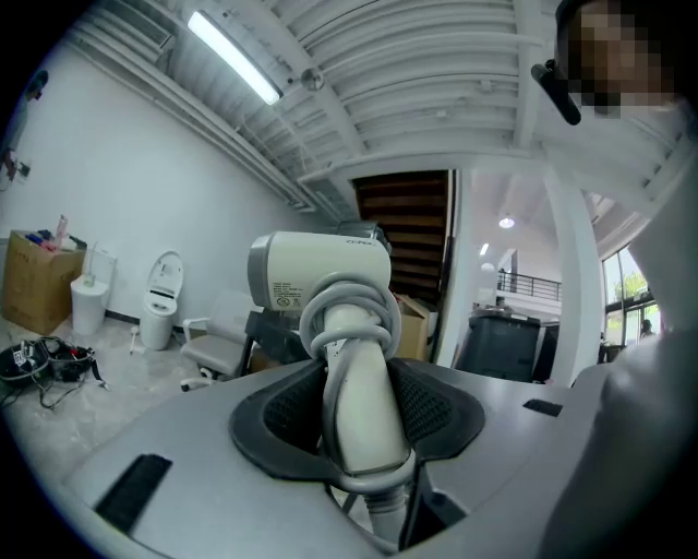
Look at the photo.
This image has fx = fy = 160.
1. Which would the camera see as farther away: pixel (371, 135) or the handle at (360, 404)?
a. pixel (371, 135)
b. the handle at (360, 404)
a.
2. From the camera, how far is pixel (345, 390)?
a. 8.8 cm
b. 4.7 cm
a.
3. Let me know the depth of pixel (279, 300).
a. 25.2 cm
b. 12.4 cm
b.
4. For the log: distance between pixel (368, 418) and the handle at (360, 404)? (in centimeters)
0.9 cm
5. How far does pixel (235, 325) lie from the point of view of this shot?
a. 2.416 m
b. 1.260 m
b.
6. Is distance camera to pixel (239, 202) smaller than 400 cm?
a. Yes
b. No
a.
